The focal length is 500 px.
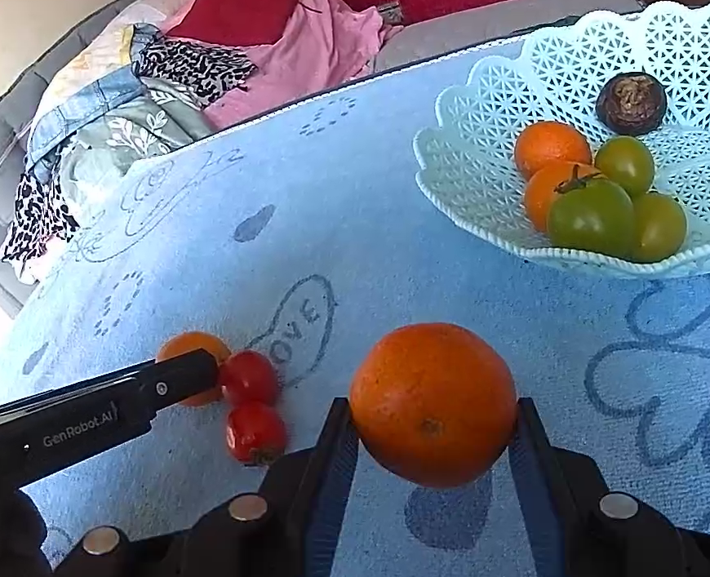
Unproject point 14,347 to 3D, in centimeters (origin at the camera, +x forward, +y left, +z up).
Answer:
(41.4, 34.3, -5.7)

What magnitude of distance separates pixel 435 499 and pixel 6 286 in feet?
5.909

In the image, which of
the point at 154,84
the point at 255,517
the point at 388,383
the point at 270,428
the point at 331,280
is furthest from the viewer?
the point at 154,84

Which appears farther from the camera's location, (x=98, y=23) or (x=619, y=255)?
(x=98, y=23)

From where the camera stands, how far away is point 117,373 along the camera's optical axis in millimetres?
184

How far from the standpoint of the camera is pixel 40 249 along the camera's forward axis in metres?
1.329

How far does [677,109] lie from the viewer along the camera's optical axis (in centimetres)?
23.2

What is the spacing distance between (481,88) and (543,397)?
0.598 feet

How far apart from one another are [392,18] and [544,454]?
3158 mm

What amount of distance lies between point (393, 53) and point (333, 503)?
2.002 m

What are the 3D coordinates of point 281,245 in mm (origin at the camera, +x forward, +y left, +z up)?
(323, 48, 28)

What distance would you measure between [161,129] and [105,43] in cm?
67.0

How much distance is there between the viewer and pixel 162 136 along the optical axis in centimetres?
106.3

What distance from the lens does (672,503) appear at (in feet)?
0.392

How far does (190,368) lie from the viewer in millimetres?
210

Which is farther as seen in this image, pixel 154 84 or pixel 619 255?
pixel 154 84

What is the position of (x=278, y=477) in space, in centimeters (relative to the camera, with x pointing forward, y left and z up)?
(8.9, 1.5, -3.5)

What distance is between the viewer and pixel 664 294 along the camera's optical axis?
173 mm

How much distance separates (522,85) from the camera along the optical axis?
270mm

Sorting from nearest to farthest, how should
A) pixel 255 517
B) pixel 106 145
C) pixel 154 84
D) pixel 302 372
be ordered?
1. pixel 255 517
2. pixel 302 372
3. pixel 106 145
4. pixel 154 84

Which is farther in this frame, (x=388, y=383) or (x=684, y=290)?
(x=684, y=290)

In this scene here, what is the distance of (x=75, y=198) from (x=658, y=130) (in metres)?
1.159

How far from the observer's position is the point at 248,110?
1.261m
